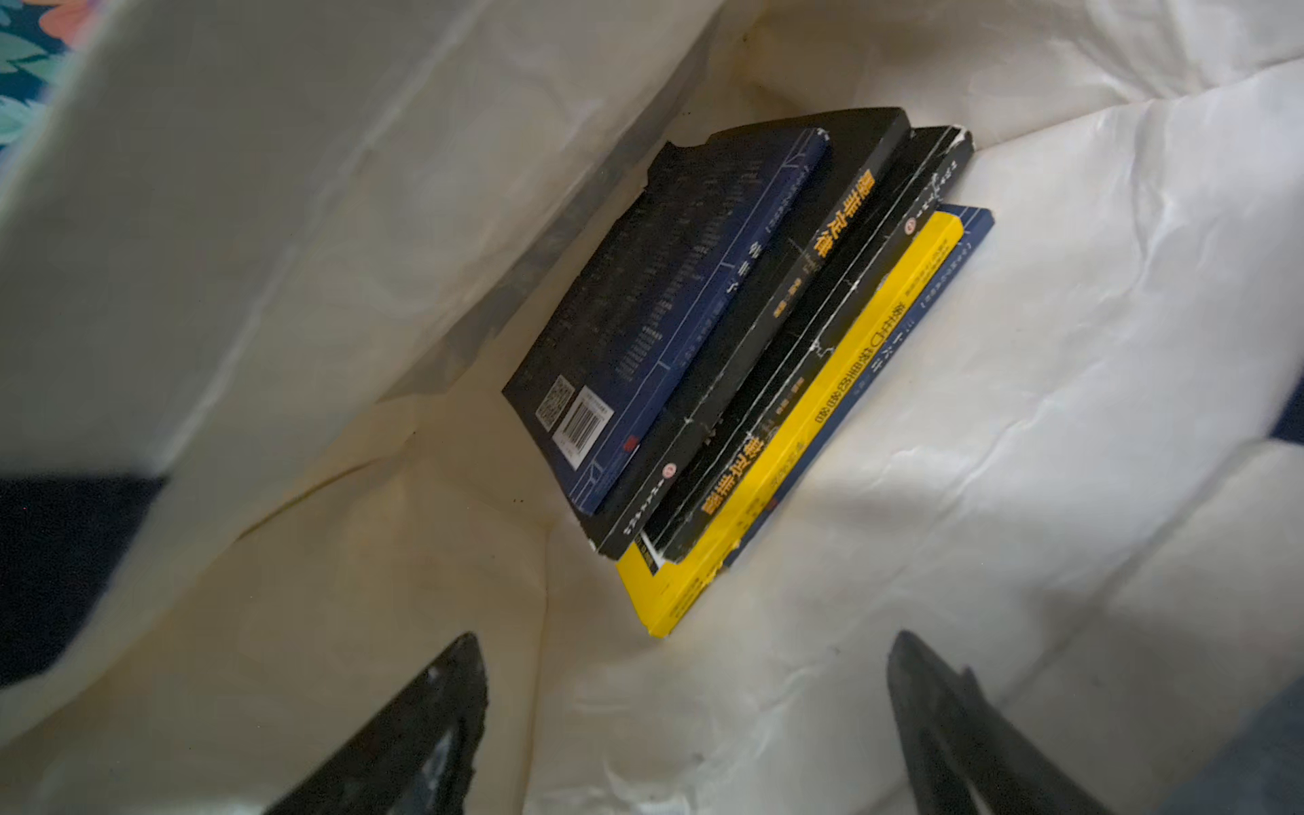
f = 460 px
Question: Would a robot be mistaken if it reported that the yellow book at 663,584 appears left of the black book at 930,162 in the camera image?
Answer: no

Question: As the camera sees it, on which side, right or left, is the black book at 930,162 free to be touched without a sideways swipe also catching the yellow book at 663,584?
Answer: right

Question: Which direction, left or right in the image, do you nudge the blue book at 975,219 to move it nearer the dark book at 591,386?
Answer: left

Question: To widen the gap between the dark book at 591,386 and the blue book at 975,219, which way in the picture should the dark book at 591,386 be slid, left or right?
Answer: left

